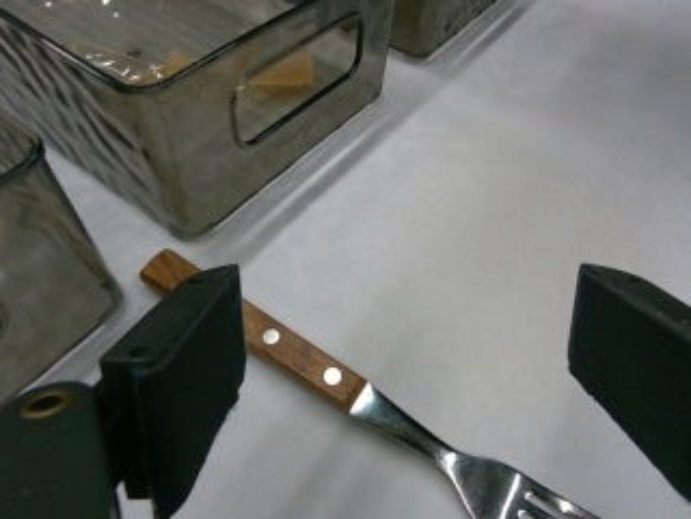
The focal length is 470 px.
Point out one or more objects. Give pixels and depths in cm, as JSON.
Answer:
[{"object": "fork", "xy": [346, 383], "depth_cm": 16.0}]

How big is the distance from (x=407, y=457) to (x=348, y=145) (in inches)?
6.20

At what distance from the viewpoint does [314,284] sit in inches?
7.77

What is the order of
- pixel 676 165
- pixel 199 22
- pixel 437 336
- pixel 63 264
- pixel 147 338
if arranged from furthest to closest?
1. pixel 199 22
2. pixel 676 165
3. pixel 437 336
4. pixel 63 264
5. pixel 147 338

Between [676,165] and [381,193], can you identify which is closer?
[381,193]

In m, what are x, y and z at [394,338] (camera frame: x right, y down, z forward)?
(0.019, 0.031, 0.185)

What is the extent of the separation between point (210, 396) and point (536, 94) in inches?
11.13

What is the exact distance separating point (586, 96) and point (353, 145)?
0.162 meters

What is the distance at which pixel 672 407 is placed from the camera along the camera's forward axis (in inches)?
2.82

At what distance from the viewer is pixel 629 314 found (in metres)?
0.080

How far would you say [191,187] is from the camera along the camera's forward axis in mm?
184

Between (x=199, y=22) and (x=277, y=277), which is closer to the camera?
(x=277, y=277)

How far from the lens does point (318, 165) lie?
23.9 centimetres

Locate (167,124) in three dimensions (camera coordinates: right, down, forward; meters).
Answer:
(-0.058, -0.045, 0.157)

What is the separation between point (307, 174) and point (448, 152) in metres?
0.077

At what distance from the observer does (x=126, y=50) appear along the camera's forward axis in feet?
0.923

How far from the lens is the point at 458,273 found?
20.4 centimetres

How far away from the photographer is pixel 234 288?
9.3 centimetres
